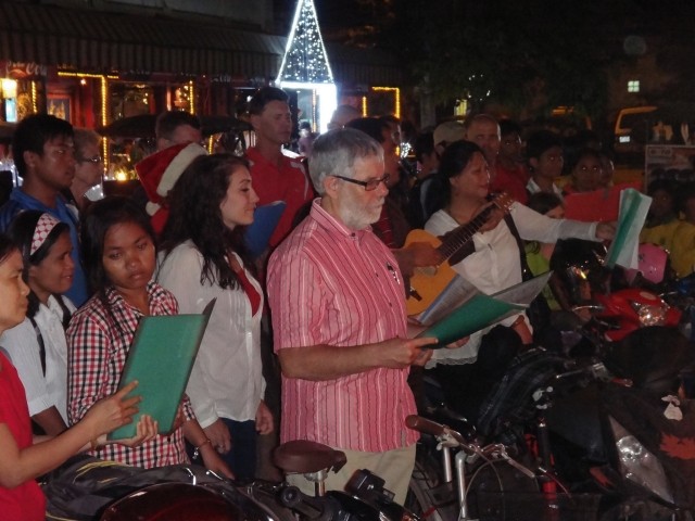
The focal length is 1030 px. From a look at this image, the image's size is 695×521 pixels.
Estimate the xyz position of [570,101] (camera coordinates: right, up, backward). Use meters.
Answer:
(4.32, 3.08, -19.97)

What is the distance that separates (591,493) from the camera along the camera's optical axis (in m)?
4.36

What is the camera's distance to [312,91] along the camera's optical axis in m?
16.6

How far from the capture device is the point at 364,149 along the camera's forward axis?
12.4 ft

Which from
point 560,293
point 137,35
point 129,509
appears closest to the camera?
point 129,509

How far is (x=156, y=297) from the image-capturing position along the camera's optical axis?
4031 millimetres

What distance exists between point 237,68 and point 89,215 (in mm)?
11615

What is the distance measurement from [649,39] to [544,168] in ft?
95.3

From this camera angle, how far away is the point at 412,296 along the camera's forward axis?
5.44 metres

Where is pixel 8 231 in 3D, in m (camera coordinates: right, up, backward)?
(-1.38, 0.12, -4.19)

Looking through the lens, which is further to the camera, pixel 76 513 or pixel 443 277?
pixel 443 277

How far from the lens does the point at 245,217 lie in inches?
182

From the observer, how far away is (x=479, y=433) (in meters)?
5.08

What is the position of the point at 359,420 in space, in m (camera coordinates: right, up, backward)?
(0.05, -0.59, -3.82)

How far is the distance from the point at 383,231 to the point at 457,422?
1197 millimetres

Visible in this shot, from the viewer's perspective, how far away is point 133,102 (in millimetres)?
16172

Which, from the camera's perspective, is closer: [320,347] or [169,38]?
[320,347]

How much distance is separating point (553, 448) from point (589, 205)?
84.2 inches

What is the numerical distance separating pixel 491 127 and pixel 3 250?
5.12 meters

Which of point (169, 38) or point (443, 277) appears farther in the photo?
point (169, 38)

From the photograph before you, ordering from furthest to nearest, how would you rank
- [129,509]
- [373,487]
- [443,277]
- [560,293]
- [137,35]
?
[137,35], [560,293], [443,277], [373,487], [129,509]

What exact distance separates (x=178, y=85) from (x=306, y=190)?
10923 millimetres

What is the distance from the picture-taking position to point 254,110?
21.4ft
